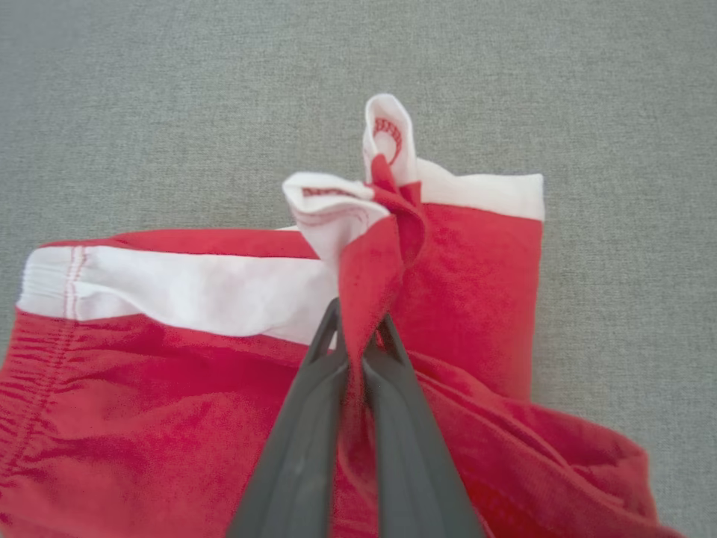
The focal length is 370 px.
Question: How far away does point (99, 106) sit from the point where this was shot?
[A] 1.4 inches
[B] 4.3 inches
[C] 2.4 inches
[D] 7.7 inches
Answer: [D]

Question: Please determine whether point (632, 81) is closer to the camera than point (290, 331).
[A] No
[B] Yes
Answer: [A]

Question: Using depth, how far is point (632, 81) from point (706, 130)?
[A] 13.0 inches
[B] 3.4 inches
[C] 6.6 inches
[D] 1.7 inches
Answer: [D]

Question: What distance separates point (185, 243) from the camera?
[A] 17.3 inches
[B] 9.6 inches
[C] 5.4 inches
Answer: [C]

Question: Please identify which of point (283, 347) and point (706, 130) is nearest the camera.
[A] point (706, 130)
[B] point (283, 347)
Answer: [B]

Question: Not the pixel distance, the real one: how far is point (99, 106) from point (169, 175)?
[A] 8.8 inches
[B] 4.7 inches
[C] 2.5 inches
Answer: [C]

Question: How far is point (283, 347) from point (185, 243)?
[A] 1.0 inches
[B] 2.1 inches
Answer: [B]

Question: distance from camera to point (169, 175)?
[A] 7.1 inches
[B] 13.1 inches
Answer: [A]

